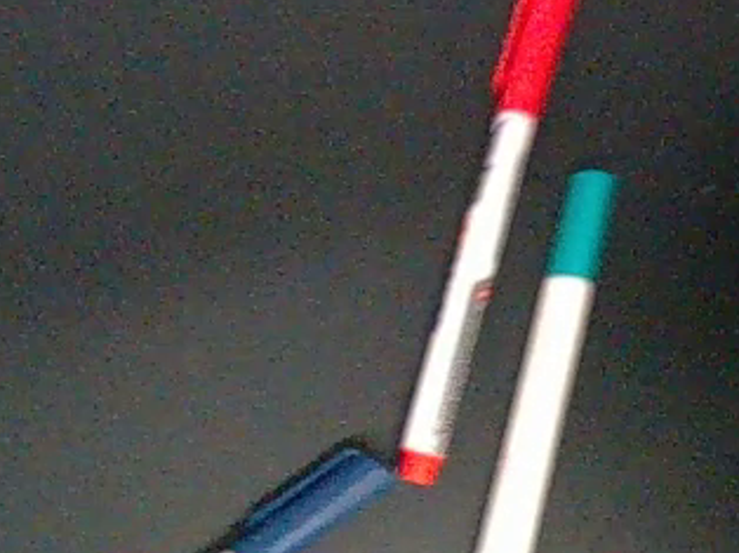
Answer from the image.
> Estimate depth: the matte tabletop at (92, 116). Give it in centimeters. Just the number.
23.8
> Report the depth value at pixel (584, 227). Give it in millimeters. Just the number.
243
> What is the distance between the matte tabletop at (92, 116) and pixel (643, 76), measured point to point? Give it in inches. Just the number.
5.8
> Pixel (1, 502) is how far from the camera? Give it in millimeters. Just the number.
225
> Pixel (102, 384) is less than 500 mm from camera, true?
yes
